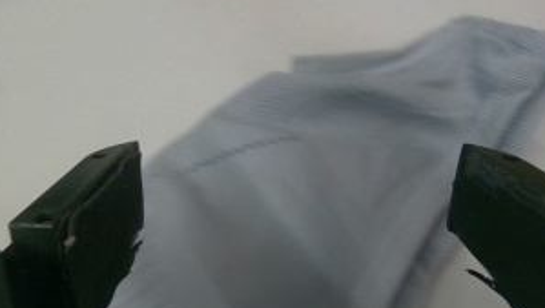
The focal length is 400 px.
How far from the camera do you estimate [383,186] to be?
182mm

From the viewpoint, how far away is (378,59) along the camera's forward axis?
0.22m

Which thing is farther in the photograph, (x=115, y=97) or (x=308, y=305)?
(x=115, y=97)

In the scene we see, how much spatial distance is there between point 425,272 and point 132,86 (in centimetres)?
18.5

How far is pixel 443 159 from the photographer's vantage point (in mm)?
190

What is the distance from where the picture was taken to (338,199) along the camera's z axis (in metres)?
0.18

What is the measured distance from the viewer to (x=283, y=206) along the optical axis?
0.18 m

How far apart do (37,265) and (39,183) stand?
0.560 feet

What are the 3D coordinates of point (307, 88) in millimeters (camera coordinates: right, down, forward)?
(18, -35, 211)

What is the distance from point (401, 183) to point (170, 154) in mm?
116

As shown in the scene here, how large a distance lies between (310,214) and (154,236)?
0.07 metres

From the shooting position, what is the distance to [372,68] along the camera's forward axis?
0.720 feet

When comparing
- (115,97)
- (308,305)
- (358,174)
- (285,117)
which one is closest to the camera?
(308,305)

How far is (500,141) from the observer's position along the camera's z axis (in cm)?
19.4

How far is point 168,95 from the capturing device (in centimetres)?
22.7

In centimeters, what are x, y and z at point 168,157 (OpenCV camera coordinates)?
(-5.5, 0.2, 20.6)

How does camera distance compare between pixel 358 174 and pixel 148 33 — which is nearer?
pixel 358 174

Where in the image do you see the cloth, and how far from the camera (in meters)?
(345, 190), 0.182 meters
